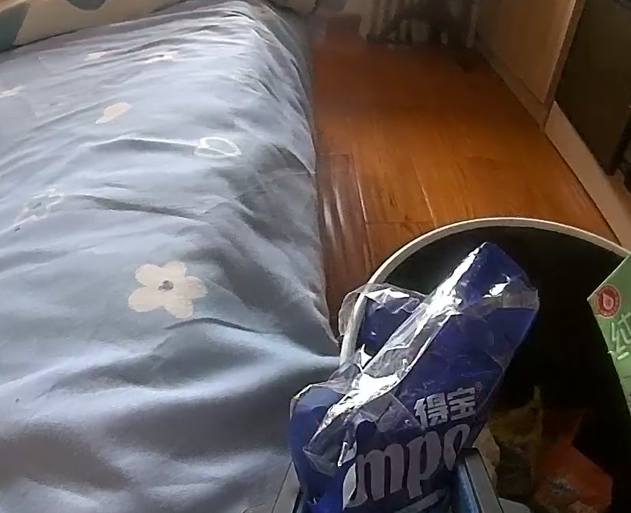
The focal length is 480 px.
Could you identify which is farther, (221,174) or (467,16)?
(467,16)

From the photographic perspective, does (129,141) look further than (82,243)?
Yes

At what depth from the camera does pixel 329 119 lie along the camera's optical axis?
143.5 cm

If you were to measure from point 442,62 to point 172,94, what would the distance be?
1.69 m

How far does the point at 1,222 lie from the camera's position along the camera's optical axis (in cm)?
31.8

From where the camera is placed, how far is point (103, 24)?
0.69 m

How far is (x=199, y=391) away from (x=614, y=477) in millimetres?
234

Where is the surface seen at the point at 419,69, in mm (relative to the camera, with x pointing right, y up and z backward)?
(377, 739, -1774)

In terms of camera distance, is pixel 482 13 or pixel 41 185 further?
pixel 482 13

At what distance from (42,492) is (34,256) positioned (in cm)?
15.4

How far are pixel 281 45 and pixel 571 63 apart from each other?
119.2cm

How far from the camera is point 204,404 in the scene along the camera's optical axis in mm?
213

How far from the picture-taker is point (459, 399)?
96mm

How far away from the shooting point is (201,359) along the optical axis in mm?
228

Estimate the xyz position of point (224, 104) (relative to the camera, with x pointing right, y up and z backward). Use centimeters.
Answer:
(-8.2, 13.5, -41.3)

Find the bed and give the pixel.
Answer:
(66,243)

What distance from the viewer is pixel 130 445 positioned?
18.6 cm

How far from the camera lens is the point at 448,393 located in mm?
96
